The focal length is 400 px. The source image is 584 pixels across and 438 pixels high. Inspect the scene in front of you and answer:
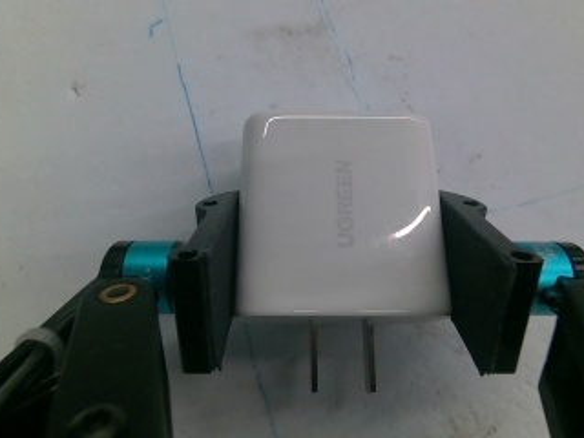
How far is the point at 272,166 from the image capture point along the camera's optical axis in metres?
0.083

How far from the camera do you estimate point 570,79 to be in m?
0.143

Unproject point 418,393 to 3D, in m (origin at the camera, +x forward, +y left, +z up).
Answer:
(0.103, -0.034, -0.046)

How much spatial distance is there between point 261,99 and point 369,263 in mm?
76

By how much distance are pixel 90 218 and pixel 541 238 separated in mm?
135

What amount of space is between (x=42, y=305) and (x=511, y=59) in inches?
6.79

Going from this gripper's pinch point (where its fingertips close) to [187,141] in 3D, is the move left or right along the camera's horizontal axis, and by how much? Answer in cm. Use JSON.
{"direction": "left", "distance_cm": 4.5}

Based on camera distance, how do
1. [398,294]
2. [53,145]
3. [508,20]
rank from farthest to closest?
1. [508,20]
2. [53,145]
3. [398,294]

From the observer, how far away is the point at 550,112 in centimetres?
13.7

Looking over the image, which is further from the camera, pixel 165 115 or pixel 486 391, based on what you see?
pixel 165 115

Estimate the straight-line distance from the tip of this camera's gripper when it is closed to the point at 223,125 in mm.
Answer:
52

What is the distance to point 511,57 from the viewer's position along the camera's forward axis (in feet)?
0.473

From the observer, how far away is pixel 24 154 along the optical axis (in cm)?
11.8

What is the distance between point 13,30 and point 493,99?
0.539 feet

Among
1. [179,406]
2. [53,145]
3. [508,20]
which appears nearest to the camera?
[179,406]

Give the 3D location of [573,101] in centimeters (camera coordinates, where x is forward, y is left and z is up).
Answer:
(14.0, -10.2, 4.3)

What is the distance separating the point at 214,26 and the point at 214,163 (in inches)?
2.11

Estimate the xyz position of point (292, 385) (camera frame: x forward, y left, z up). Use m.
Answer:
(0.102, 0.000, -0.043)

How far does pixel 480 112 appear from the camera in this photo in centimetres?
13.5

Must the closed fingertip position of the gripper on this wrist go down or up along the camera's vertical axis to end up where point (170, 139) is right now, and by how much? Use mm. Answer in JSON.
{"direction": "up", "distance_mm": 32}

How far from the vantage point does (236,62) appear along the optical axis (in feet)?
0.440

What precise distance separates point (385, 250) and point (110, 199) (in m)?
0.081

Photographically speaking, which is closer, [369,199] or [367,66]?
[369,199]

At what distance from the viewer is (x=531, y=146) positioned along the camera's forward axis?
0.432ft

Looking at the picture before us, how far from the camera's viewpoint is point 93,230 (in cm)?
11.2

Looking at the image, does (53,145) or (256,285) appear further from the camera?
(53,145)

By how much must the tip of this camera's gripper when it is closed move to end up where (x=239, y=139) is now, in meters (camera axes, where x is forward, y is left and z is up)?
(0.011, 0.029, 0.032)
